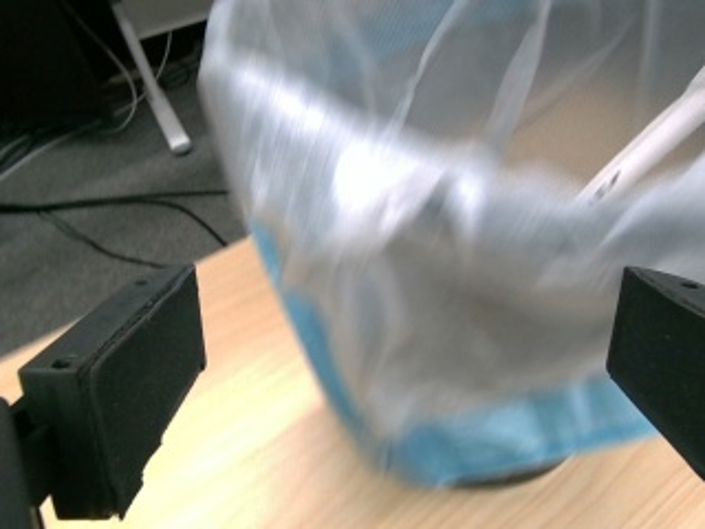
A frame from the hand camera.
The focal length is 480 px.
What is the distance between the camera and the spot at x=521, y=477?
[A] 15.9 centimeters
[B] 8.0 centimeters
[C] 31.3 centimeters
[C] 31.3 centimeters
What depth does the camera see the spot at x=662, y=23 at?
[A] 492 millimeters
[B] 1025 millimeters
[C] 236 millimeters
[C] 236 millimeters
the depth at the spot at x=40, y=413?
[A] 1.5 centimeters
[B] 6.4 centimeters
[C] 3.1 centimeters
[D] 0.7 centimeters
[B] 6.4 centimeters
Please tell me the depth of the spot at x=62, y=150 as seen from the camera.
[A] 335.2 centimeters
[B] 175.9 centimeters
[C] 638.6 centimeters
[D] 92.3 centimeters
[B] 175.9 centimeters
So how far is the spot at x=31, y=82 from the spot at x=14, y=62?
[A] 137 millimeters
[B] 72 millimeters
[B] 72 millimeters
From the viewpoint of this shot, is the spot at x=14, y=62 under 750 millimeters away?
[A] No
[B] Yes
[A] No
